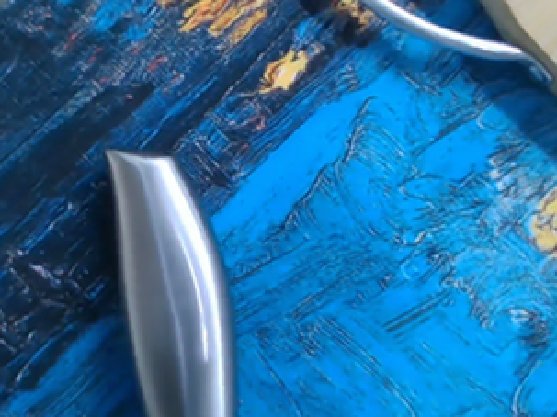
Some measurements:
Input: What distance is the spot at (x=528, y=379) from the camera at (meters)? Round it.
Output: ~0.27 metres
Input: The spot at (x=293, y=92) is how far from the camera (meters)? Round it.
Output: ~0.26 metres
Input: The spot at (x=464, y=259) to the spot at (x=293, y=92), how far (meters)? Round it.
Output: ~0.08 metres
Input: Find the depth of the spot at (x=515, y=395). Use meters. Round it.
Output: ~0.27 metres
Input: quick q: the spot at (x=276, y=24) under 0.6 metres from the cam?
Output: Yep
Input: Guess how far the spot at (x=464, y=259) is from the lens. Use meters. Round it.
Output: ~0.27 metres
